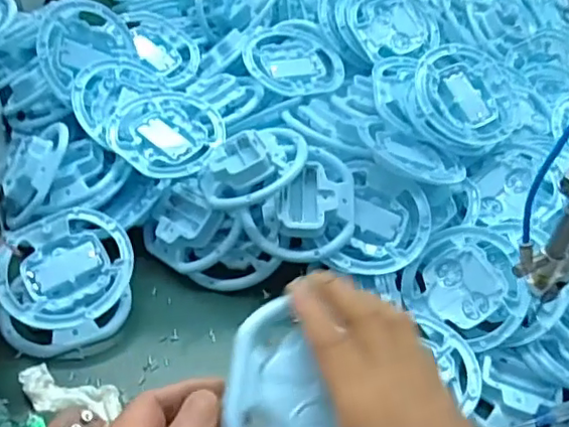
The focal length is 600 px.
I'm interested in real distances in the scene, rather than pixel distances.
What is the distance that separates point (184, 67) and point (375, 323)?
17.98 inches

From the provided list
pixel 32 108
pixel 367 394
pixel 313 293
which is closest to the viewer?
pixel 367 394

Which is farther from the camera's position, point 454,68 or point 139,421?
point 454,68

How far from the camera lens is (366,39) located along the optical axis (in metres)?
0.627

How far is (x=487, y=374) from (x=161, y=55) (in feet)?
1.528

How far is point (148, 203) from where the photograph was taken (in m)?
0.524

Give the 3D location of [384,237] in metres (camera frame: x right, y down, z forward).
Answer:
(0.088, 0.021, 0.525)

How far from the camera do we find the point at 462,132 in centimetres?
54.8

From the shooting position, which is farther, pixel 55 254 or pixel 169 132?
pixel 169 132

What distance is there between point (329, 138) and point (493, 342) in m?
0.223

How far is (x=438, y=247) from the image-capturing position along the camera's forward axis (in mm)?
527

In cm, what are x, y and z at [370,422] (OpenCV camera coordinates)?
(3.8, 9.2, 26.3)

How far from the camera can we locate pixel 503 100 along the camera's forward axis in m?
0.578

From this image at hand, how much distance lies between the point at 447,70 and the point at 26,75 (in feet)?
1.409

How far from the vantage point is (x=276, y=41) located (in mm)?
659

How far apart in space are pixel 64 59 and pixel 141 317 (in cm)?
25.6

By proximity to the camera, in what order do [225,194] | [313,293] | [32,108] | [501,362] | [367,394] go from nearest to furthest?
[367,394] → [313,293] → [501,362] → [225,194] → [32,108]

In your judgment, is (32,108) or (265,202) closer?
(265,202)

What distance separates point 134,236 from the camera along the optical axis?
0.555 m

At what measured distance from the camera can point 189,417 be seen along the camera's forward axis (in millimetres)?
278

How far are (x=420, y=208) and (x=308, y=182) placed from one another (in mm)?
103

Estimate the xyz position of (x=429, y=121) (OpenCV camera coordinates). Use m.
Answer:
(0.134, -0.085, 0.550)

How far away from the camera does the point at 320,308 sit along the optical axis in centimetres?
30.5
